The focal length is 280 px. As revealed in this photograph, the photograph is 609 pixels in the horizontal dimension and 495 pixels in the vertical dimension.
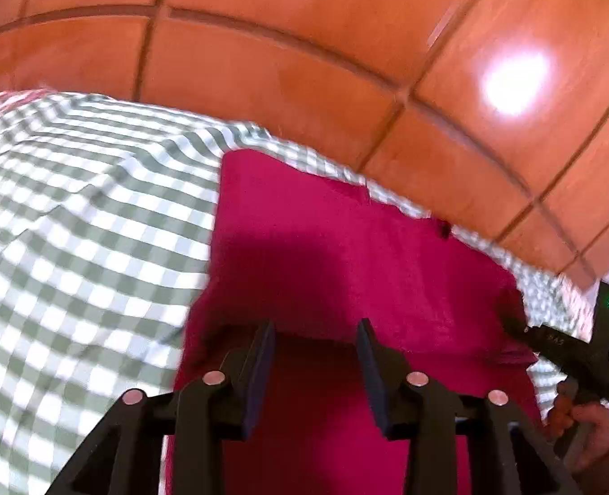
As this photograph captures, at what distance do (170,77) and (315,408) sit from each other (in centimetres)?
47.7

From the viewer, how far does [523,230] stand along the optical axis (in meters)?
0.530

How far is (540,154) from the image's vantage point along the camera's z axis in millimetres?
384

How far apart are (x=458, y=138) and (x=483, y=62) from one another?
149 mm

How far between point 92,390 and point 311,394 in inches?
5.31

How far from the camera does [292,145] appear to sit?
0.395 metres

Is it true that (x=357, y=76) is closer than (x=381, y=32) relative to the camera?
No

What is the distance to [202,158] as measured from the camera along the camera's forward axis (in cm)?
27.6

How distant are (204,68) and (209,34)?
58mm

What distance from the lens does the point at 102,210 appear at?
0.606ft

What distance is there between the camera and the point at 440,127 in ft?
1.290

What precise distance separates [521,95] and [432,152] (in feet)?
0.699

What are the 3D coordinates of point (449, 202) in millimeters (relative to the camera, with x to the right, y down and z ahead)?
(289, -93, 499)

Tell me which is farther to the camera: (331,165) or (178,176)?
(331,165)

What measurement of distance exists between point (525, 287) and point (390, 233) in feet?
1.452

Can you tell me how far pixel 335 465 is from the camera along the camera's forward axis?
0.128 metres

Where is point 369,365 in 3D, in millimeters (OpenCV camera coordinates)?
(23, 42, 90)

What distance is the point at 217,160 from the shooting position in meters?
0.288

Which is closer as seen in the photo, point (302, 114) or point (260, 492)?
point (260, 492)

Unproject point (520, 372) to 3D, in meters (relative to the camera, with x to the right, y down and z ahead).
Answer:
(0.269, 0.152, 0.241)

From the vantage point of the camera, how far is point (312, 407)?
149mm

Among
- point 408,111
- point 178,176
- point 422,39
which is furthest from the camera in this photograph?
point 408,111

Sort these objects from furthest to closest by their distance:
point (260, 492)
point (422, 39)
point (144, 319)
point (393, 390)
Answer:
point (422, 39) → point (144, 319) → point (260, 492) → point (393, 390)
